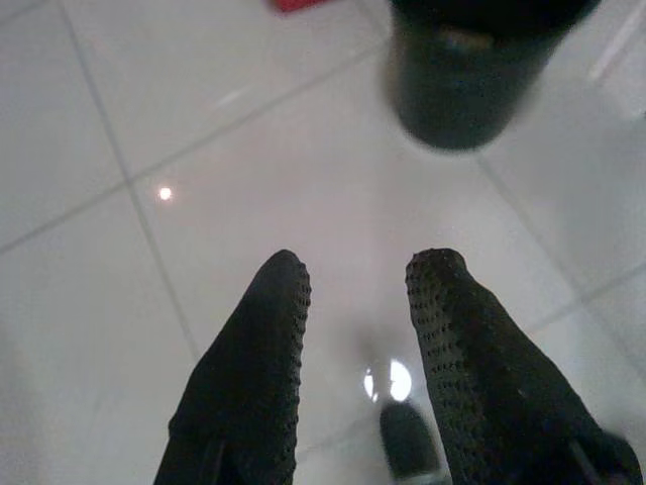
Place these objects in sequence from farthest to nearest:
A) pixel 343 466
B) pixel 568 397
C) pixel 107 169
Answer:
pixel 107 169 > pixel 343 466 > pixel 568 397

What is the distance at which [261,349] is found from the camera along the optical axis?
0.066m

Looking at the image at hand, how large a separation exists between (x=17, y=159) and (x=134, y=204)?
1.015 ft

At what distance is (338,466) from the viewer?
61.1 cm

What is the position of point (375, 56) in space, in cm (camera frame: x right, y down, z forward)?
(9.8, -37.9, 83.4)

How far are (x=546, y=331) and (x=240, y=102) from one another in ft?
2.310

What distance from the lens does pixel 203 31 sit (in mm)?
895

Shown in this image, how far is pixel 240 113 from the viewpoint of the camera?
32.94 inches

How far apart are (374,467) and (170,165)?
0.662 m

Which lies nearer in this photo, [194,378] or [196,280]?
[194,378]

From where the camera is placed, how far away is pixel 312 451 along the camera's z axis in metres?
0.618

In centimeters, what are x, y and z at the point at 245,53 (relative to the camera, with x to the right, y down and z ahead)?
(-17.5, -40.2, 86.9)

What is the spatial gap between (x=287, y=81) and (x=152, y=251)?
0.434m

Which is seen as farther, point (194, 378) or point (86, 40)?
point (86, 40)

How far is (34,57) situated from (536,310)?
1.178 m

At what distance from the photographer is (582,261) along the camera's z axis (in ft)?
2.159

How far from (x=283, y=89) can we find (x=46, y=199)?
0.540 m

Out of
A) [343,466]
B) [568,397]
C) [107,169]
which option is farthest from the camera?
[107,169]

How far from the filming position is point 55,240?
818mm

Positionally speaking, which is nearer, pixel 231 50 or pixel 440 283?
pixel 440 283

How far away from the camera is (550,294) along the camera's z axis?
2.127 ft

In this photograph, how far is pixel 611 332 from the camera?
62.2 cm

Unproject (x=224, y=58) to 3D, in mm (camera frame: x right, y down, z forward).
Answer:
(-221, -393, 872)
